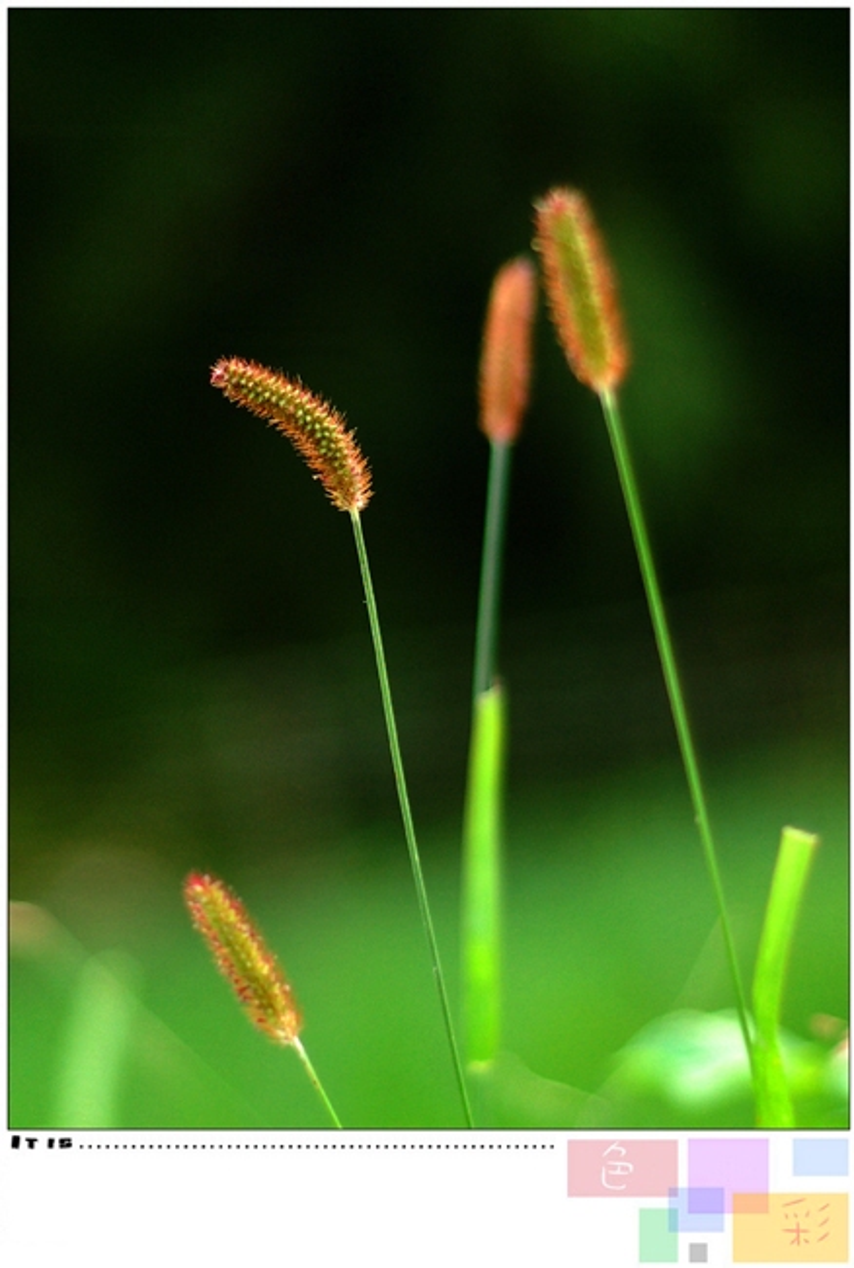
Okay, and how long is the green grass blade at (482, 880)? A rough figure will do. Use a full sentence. Tip to tip, the green grass blade at (482, 880) measures about 9 centimeters.
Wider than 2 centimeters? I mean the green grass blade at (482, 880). No.
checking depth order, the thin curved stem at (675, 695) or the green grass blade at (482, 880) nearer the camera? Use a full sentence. Of the thin curved stem at (675, 695) and the green grass blade at (482, 880), the one in front from the camera's view is the thin curved stem.
